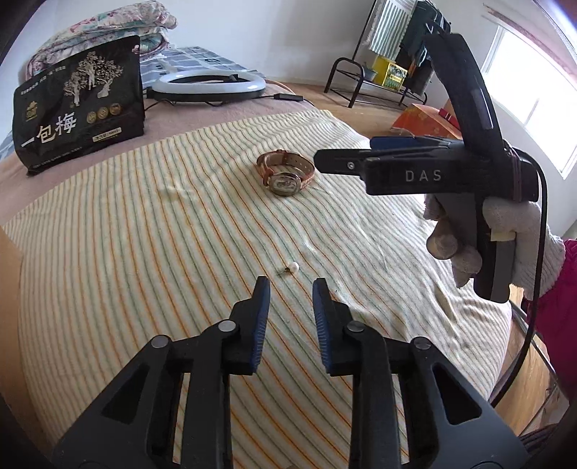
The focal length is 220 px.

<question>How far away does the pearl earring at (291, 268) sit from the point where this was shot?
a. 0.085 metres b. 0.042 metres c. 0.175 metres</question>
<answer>c</answer>
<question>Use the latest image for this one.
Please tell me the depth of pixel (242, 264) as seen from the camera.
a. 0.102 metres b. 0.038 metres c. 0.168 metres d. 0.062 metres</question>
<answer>c</answer>
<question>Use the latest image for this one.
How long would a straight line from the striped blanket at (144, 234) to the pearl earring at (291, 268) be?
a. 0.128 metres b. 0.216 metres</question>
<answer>a</answer>
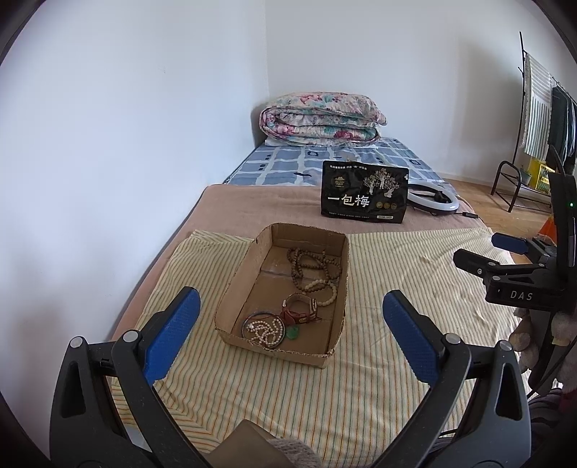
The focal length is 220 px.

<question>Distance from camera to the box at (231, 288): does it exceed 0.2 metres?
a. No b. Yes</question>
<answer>b</answer>
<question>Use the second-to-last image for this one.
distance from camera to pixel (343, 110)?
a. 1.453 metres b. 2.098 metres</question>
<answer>a</answer>
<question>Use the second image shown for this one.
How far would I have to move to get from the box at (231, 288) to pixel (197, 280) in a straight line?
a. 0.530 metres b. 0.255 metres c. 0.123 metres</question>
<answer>c</answer>
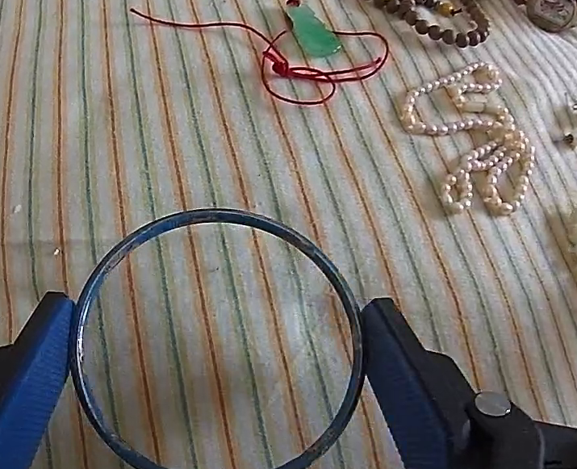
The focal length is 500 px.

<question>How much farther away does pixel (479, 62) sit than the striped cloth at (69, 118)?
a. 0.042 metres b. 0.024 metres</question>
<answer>a</answer>
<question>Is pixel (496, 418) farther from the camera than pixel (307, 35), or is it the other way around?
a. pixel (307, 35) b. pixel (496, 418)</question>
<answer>a</answer>
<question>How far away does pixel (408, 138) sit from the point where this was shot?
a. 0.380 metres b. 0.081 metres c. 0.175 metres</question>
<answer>c</answer>
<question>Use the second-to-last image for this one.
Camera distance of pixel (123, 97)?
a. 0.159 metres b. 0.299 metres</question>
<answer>b</answer>
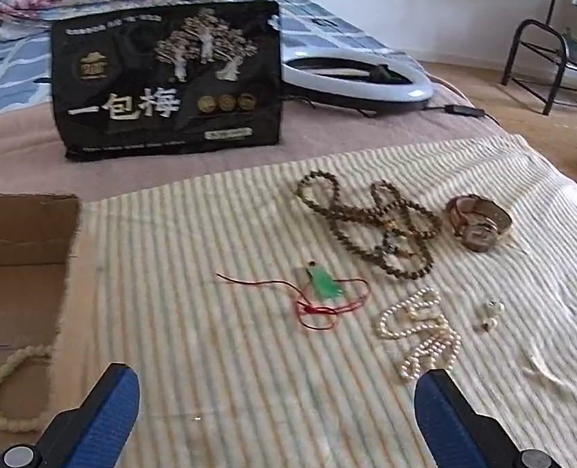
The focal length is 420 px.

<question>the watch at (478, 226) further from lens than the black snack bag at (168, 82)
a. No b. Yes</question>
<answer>a</answer>
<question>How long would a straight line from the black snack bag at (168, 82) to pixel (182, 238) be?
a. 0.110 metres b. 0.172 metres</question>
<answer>b</answer>
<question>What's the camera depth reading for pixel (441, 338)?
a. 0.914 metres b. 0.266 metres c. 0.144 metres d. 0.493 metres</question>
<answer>b</answer>
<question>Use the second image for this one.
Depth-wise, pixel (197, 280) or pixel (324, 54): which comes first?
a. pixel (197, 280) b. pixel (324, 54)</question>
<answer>a</answer>
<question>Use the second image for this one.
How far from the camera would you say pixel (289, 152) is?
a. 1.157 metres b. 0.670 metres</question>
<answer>a</answer>
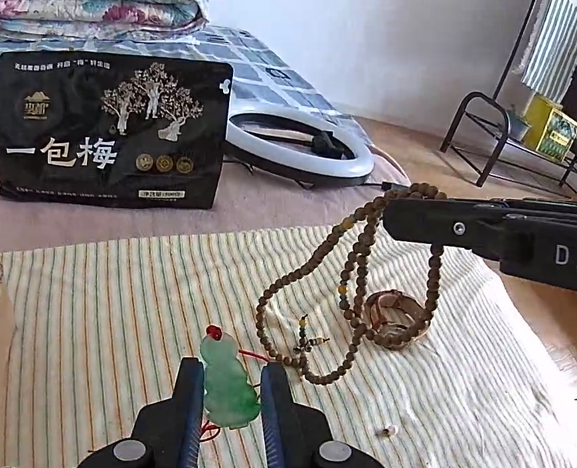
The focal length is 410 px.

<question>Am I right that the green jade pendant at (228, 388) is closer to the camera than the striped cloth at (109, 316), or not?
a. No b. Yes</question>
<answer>b</answer>
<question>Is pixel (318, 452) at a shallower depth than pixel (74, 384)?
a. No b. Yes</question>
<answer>b</answer>
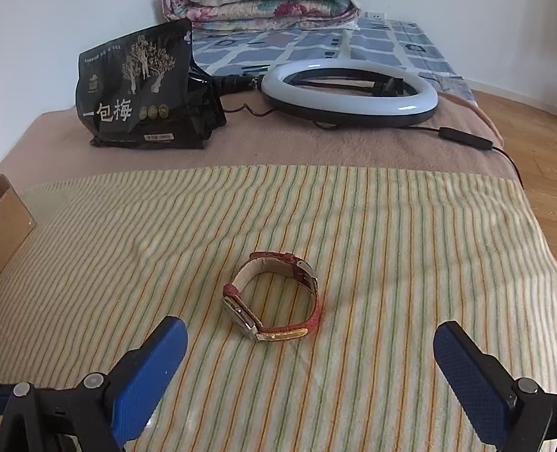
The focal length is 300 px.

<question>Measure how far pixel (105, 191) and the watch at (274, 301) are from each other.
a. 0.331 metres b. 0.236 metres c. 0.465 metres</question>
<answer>b</answer>
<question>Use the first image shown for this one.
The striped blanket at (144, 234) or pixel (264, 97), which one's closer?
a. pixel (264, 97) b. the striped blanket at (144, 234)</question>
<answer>b</answer>
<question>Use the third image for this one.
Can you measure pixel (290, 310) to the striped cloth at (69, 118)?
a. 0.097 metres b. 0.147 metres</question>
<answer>a</answer>
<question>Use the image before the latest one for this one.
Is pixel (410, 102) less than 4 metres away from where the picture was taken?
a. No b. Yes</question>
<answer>b</answer>
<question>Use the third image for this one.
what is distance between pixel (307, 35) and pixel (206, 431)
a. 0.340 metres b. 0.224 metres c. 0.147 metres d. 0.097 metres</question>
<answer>c</answer>
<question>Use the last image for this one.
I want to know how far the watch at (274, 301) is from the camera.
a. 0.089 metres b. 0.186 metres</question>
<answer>b</answer>
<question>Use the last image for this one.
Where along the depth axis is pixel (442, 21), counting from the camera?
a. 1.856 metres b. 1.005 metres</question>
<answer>b</answer>
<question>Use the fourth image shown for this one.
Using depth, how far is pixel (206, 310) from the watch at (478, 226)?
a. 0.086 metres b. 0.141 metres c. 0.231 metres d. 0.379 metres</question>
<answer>c</answer>
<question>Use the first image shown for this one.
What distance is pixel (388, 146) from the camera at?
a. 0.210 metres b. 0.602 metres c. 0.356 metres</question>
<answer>a</answer>
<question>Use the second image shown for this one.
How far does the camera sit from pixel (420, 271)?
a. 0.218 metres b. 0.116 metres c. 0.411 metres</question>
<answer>c</answer>
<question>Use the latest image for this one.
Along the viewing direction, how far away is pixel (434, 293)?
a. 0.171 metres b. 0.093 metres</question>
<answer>a</answer>
